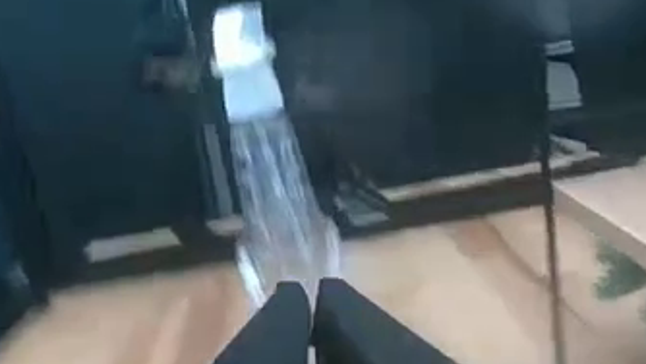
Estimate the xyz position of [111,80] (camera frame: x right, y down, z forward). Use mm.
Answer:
(-253, -121, 724)

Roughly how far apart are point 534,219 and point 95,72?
534mm

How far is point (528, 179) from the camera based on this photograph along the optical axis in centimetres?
78.8

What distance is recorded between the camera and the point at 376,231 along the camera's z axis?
31.00 inches

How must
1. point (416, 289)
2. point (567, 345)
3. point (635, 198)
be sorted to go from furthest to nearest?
point (416, 289) > point (567, 345) > point (635, 198)

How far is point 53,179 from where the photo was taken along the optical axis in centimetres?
75.0

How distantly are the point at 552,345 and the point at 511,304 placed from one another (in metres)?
0.07

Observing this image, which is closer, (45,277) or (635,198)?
(635,198)

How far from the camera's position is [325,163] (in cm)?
73.7

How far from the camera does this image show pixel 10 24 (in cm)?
70.2

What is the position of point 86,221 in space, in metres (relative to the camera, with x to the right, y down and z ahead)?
(-0.303, 0.050, 0.769)

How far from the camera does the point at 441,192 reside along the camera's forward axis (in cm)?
79.6

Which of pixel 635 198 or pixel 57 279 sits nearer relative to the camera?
pixel 635 198

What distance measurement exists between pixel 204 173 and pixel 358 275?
234 mm

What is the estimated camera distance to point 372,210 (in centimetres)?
80.0

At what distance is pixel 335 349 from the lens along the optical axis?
3.38 inches

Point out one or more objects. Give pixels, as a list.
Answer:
- cloth (308, 301)

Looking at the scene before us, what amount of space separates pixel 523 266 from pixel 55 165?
0.55m
